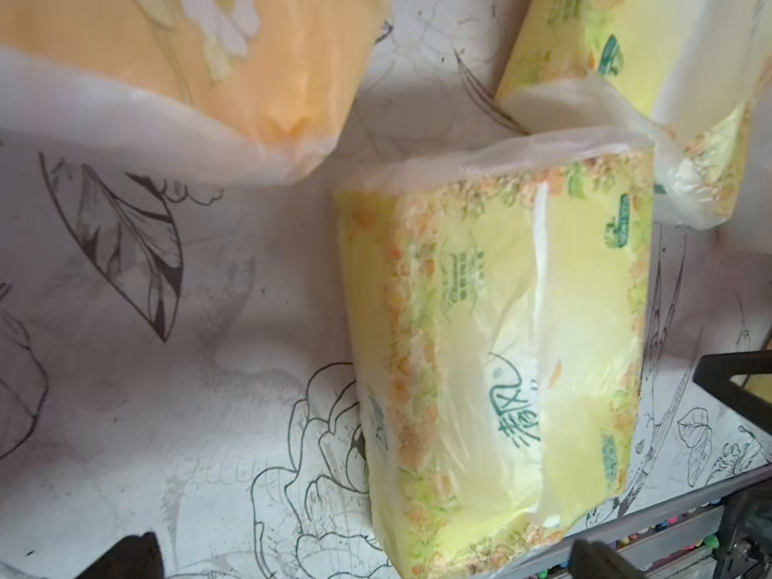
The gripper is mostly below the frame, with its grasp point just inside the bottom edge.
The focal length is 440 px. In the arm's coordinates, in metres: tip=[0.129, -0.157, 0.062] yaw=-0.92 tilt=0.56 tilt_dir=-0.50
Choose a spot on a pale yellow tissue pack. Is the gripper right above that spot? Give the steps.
Pale yellow tissue pack: at (497, 244)
Going straight down, the gripper lands at: (282, 444)
Error right in the image ~ 0.045 m
Error up in the image ~ 0.061 m
Image right, in the arm's axes = (cos(yaw), sin(yaw)) = (cos(-0.92), sin(-0.92)) = (0.606, -0.796)
Image up, in the arm's axes = (-sin(yaw), cos(yaw)) = (0.796, 0.606)
Move = error right * image right + error up * image up = 0.045 * (0.606, -0.796) + 0.061 * (0.796, 0.606) = (0.076, 0.001) m
New position = tip + move = (0.129, -0.157) + (0.076, 0.001) = (0.205, -0.156) m
Length of the move = sqrt(0.076**2 + 0.001**2) = 0.076 m
Lined up (within 0.02 m)? 0.076 >= 0.02, so no
